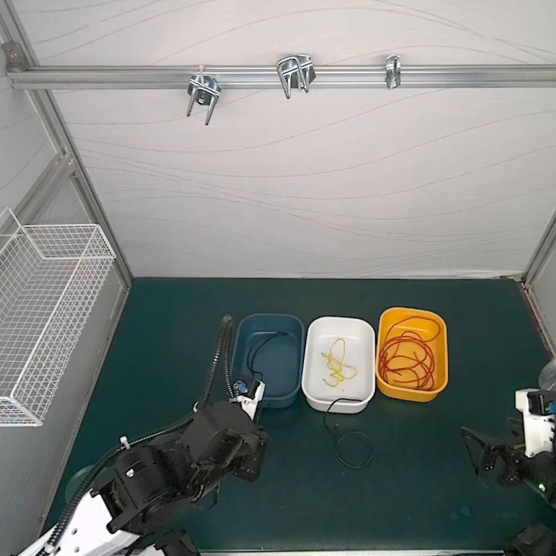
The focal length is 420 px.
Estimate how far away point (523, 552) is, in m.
0.659
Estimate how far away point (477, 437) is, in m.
0.630
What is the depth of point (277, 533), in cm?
80.8
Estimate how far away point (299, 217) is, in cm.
111.1
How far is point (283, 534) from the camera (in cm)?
80.8
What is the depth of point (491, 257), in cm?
122.1
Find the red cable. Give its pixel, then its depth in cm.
(406, 355), 106.8 cm
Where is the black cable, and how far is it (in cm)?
(279, 332), 110.0 cm
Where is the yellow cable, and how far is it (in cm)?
(335, 358), 101.9 cm
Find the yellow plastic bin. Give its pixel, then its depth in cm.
(412, 343), 109.8 cm
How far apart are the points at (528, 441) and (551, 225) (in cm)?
75.7
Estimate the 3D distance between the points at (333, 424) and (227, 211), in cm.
59.6
